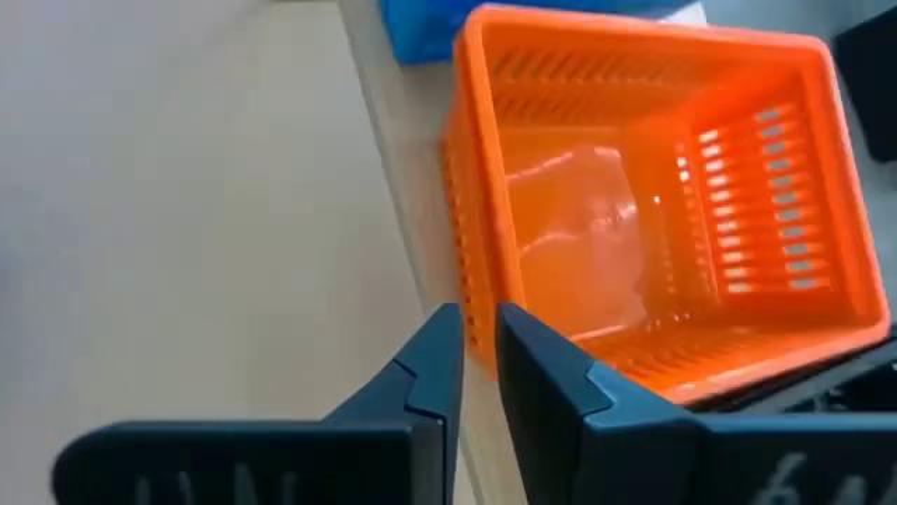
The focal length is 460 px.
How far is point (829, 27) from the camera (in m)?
1.68
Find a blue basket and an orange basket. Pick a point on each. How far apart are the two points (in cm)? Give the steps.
Blue basket: pixel (425, 21), depth ≈ 29.9 cm
Orange basket: pixel (652, 187), depth ≈ 39.2 cm
Gap across the image ≈ 21.4 cm
Depth gap = 39.2 − 29.9 = 9.3 cm
Distance = √(gap across the image² + depth gap²) = √(21.4² + 9.3²) = 23.3 cm
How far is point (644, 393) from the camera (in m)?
0.07
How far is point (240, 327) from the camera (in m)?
0.28
